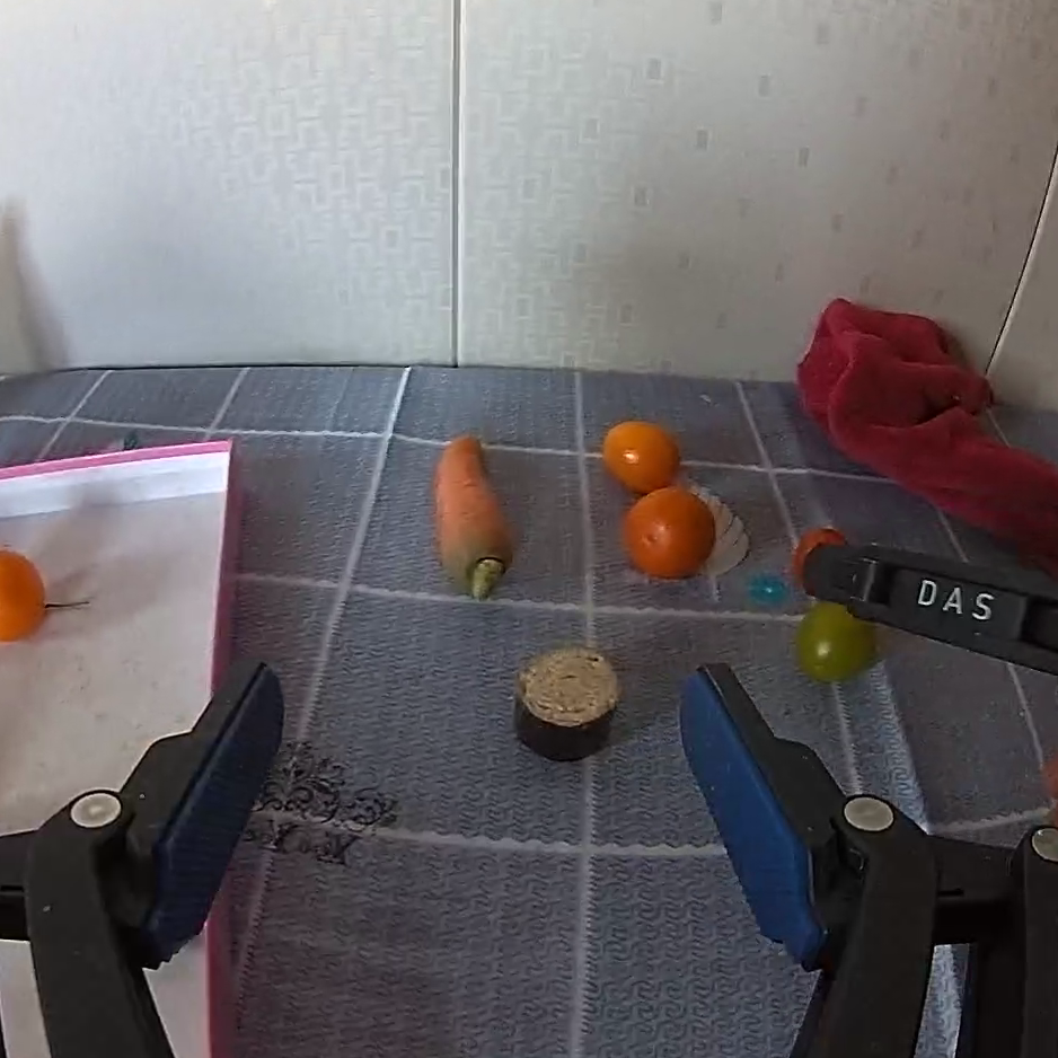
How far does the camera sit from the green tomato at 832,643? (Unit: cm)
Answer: ~24 cm
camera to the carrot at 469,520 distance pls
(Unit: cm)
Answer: ~29 cm
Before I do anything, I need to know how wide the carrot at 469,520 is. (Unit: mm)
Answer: ~29 mm
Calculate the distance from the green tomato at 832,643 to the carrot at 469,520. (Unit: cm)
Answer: ~16 cm
